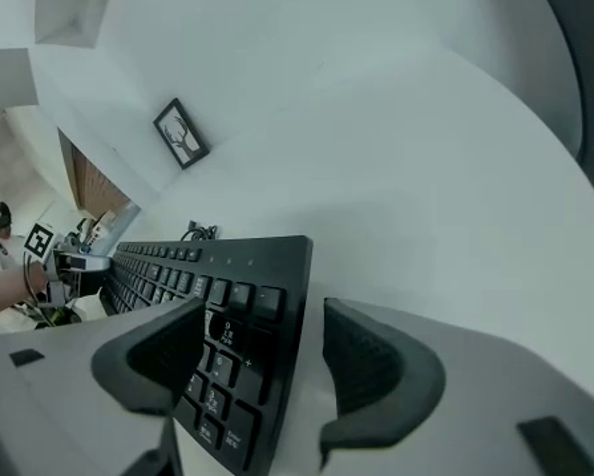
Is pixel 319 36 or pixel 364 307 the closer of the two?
pixel 364 307

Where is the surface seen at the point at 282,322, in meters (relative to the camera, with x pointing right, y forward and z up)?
(-0.007, 0.101, -0.043)

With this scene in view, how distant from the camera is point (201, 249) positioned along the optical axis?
128 mm

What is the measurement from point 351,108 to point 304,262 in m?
0.242

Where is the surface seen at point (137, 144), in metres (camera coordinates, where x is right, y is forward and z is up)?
(-0.515, 0.479, 0.289)

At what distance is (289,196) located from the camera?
0.200 m

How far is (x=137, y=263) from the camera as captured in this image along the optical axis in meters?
0.175

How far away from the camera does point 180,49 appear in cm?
29.9

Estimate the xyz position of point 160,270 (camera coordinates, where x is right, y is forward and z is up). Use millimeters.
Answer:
(-110, 143, -31)

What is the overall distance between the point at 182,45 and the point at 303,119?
14.62 inches

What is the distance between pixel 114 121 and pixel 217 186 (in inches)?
20.04

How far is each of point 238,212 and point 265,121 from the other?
0.298 meters

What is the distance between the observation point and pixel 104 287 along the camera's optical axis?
25.6cm

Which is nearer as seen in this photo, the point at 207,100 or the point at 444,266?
the point at 444,266

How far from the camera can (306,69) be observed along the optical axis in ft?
1.027

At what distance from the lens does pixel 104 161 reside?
0.523 metres

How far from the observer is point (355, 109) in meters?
0.230

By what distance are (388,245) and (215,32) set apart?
50.1 cm

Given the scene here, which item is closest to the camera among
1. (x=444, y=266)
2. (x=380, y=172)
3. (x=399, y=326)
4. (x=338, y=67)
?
(x=399, y=326)

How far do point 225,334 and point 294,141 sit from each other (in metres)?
0.253

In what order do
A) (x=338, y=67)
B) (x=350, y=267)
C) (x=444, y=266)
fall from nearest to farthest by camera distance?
(x=444, y=266) < (x=350, y=267) < (x=338, y=67)

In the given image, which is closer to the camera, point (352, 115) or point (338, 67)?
point (352, 115)

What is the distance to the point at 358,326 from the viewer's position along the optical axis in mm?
83
